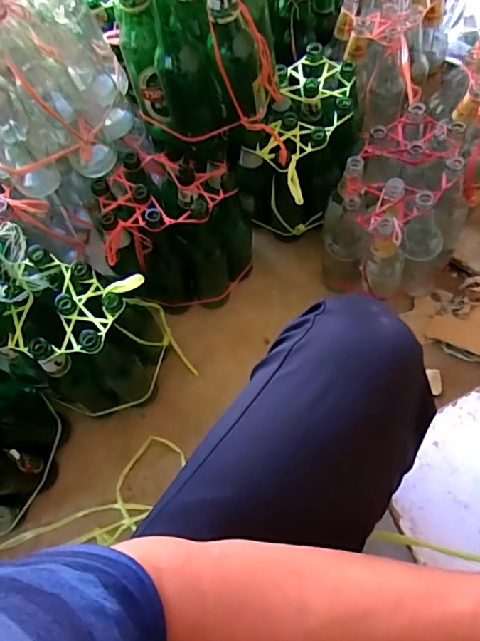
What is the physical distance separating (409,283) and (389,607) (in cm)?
67.4

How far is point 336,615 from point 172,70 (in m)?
0.61

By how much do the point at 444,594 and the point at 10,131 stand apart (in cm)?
74.4

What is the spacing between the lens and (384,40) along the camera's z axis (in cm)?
82.4

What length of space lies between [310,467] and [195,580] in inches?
4.66

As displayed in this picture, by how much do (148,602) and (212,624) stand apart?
0.151 ft

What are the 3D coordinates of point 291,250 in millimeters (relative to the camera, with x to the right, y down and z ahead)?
(102, -137, 960)

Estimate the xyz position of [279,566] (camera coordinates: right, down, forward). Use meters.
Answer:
(0.026, 0.162, 0.323)

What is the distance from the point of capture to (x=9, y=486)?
0.72 meters

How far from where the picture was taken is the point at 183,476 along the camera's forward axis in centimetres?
40.3

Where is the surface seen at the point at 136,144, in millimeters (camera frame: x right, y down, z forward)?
(-185, -316, 879)

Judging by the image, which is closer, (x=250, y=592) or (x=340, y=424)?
(x=250, y=592)

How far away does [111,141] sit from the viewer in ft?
2.42

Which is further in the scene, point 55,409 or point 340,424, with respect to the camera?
point 55,409

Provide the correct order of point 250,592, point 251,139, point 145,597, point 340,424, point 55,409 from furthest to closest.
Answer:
point 55,409, point 251,139, point 340,424, point 250,592, point 145,597

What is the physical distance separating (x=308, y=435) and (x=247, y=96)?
0.53 m

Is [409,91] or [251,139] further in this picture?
[409,91]

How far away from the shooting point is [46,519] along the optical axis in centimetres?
78.8

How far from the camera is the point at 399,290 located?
904 mm

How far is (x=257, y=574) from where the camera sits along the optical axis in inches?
12.42

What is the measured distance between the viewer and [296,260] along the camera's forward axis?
95.1 centimetres

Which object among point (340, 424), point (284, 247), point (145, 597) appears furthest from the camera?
point (284, 247)

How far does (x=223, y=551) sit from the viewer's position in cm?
32.0
